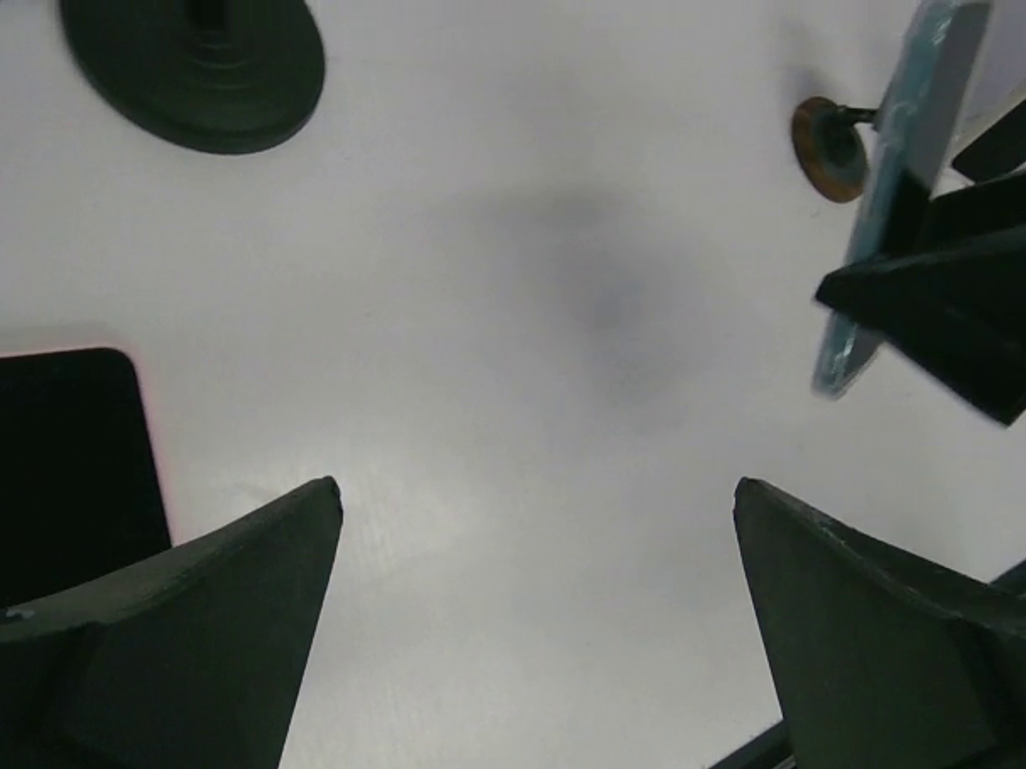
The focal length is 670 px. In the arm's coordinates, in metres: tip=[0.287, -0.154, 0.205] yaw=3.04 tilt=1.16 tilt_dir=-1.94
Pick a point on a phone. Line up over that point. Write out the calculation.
Phone: at (83, 516)
Spot straight below the gripper: (331, 523)
Error right in the image ~ -0.099 m
Error up in the image ~ 0.000 m
Image right, in the arm's axes = (cos(yaw), sin(yaw)) = (cos(3.04), sin(3.04)) = (-0.995, 0.101)
Image up, in the arm's axes = (-sin(yaw), cos(yaw)) = (-0.101, -0.995)
Move = error right * image right + error up * image up = -0.099 * (-0.995, 0.101) + 0.000 * (-0.101, -0.995) = (0.099, -0.010) m
Goal = tip + move = (0.287, -0.154) + (0.099, -0.010) = (0.386, -0.164) m
Length of the move = sqrt(0.099**2 + (-0.010)**2) = 0.100 m
Lined up already (within 0.02 m)? 0.100 >= 0.02, so no
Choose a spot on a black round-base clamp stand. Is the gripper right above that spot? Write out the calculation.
Black round-base clamp stand: at (222, 76)
Spot straight below the gripper: (331, 523)
Error right in the image ~ -0.067 m
Error up in the image ~ 0.203 m
Image right, in the arm's axes = (cos(yaw), sin(yaw)) = (cos(3.04), sin(3.04)) = (-0.995, 0.101)
Image up, in the arm's axes = (-sin(yaw), cos(yaw)) = (-0.101, -0.995)
Move = error right * image right + error up * image up = -0.067 * (-0.995, 0.101) + 0.203 * (-0.101, -0.995) = (0.046, -0.209) m
Goal = tip + move = (0.287, -0.154) + (0.046, -0.209) = (0.333, -0.363) m
Length of the move = sqrt(0.046**2 + (-0.209)**2) = 0.214 m
Lined up (within 0.02 m)? 0.214 >= 0.02, so no
